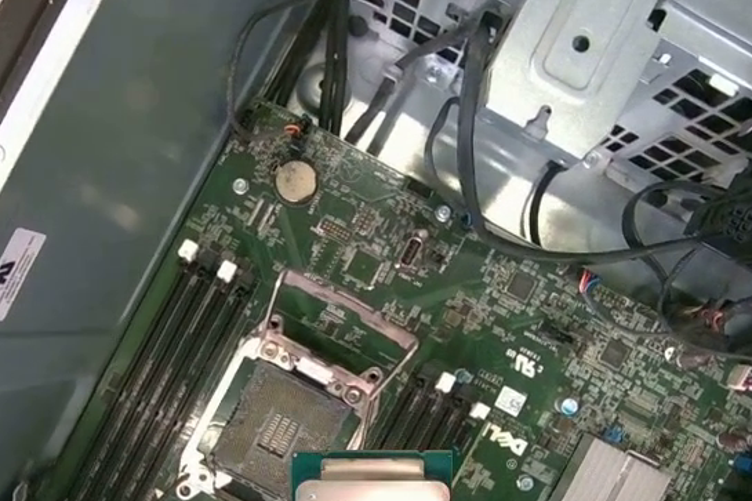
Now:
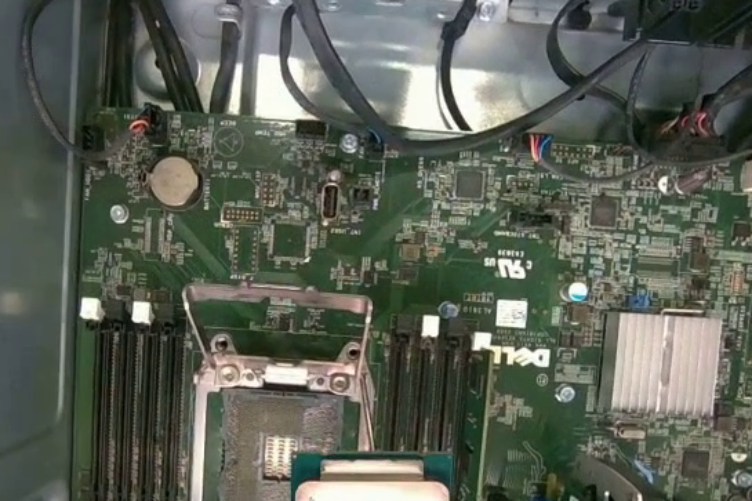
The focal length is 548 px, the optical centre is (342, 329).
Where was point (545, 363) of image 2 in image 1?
[519, 452]
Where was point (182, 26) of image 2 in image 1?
[352, 65]
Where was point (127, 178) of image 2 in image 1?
[259, 162]
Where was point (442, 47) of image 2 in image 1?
[544, 173]
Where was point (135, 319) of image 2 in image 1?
[219, 274]
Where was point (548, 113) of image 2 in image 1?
[605, 260]
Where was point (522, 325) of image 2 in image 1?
[514, 413]
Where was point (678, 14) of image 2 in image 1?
[727, 237]
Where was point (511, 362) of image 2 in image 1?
[493, 439]
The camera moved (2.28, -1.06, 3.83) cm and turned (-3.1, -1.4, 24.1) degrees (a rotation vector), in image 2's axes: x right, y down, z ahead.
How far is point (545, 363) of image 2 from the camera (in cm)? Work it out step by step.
Match in image 1: (519, 452)
Lens distortion: small
Without the rotation = (519, 452) rotated by (3.1, 1.4, -24.1) degrees = (561, 337)
Shift in y = 337 - 363 = -26 px
Pixels from centre = 337 - 329 = 8 px
Depth = (focal length * move down - pixels from centre * move ahead) / shift = (548 * (-1.06) - 8 * 3.83) / (-26) = (-580.88 - 30.64) / (-26) = -611.52 / (-26) = 23.5 cm
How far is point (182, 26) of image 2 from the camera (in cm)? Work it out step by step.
Match in image 1: (352, 65)
Lens distortion: small
Without the rotation = (352, 65) rotated by (3.1, 1.4, -24.1) degrees = (248, 46)
Shift in x = 248 - 182 = 66 px
Pixels from centre = 248 - 342 = -94 px
Depth = (focal length * move right - pixels from centre * move ahead) / shift = (548 * 2.28 - (-94) * 3.83) / 66 = (1249.44 - (-360.02)) / 66 = 1609.46 / 66 = 24.4 cm
